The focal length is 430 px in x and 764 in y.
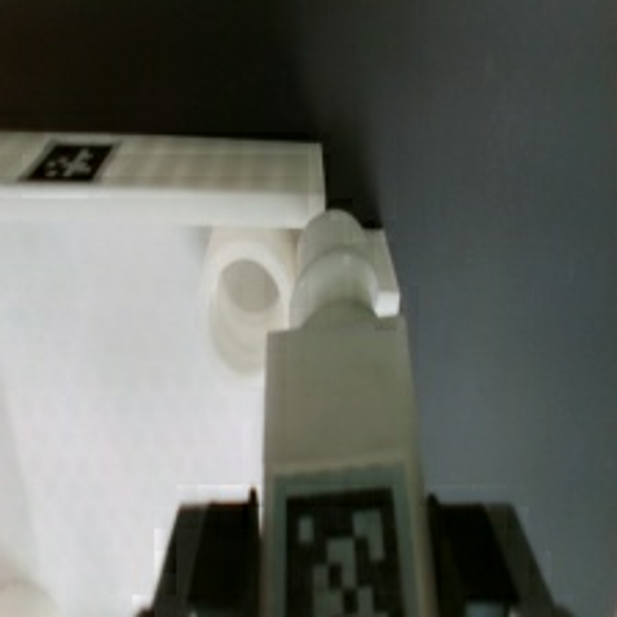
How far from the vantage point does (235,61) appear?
147mm

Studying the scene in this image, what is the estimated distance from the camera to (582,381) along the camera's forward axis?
18.9 centimetres

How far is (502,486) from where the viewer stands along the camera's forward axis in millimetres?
206

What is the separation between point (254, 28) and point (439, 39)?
6.3 cm

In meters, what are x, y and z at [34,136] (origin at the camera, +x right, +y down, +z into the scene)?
(-0.093, -0.031, 0.146)

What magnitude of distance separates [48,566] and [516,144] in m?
0.227

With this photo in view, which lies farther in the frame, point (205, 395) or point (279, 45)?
point (205, 395)

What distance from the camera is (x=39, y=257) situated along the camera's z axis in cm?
16.5

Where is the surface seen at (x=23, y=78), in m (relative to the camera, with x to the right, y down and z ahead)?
(-0.097, -0.042, 0.146)

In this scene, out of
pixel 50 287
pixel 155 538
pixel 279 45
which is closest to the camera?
pixel 279 45

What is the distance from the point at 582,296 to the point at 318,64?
0.121m

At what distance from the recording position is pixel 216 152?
0.469ft

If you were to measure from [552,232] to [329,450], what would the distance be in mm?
135

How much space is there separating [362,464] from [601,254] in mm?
149

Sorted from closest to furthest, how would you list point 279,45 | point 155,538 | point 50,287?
point 279,45 → point 50,287 → point 155,538

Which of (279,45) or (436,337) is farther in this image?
(436,337)

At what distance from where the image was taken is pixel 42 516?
19.7cm

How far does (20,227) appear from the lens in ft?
0.528

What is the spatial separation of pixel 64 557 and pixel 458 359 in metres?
0.185

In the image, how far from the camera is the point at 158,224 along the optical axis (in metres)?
0.162

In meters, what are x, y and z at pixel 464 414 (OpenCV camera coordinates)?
(0.067, 0.028, 0.193)

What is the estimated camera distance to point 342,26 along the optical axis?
0.146 m

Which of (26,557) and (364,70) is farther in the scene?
(26,557)
